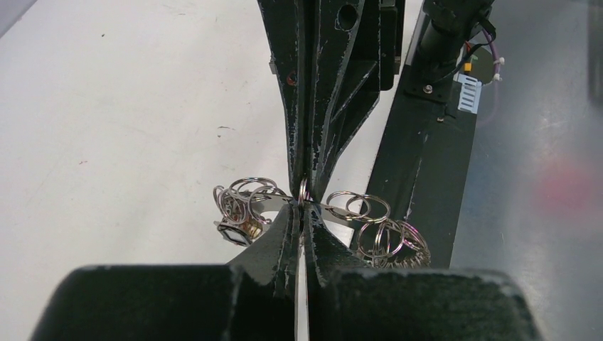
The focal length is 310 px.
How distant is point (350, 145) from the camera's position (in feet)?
1.476

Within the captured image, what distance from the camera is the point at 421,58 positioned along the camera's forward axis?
0.492 metres

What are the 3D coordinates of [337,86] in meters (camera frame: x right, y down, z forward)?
(0.013, -0.036, 0.128)

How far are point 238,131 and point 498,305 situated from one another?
1.497 feet

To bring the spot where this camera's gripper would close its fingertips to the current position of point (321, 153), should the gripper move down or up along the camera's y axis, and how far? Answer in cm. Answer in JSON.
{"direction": "up", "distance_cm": 2.7}

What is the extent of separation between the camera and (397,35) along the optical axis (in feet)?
0.519

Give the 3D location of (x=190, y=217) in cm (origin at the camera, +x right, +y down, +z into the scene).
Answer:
(-15.7, 6.0, 41.8)

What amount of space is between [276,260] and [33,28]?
0.741 meters

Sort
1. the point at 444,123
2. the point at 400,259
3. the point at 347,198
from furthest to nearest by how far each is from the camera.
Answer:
the point at 444,123
the point at 347,198
the point at 400,259

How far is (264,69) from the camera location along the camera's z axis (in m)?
0.507

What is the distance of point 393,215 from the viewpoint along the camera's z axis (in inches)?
16.07

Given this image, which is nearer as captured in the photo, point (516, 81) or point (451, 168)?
point (451, 168)

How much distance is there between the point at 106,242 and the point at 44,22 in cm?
45.6

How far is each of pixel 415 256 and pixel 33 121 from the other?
1.976 feet

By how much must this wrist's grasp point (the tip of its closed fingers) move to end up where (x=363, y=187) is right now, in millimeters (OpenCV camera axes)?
(81, 2, 276)

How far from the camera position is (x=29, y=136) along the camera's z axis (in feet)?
1.539

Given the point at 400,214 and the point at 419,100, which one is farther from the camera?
the point at 419,100

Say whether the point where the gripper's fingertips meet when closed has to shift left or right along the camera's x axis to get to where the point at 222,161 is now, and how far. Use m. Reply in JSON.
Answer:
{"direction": "left", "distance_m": 0.120}

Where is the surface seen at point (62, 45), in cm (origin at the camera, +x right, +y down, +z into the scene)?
(-42.9, -22.4, 53.7)

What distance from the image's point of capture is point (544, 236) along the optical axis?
400 mm

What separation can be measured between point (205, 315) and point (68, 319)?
0.014 meters

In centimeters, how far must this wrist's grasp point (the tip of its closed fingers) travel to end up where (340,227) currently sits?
26.1

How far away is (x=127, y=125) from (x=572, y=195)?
65.3 centimetres

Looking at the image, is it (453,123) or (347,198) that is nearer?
(347,198)

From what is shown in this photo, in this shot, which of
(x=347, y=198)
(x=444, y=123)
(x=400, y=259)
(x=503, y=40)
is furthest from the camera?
(x=503, y=40)

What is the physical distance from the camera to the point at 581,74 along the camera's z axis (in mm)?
488

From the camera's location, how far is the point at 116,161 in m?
0.450
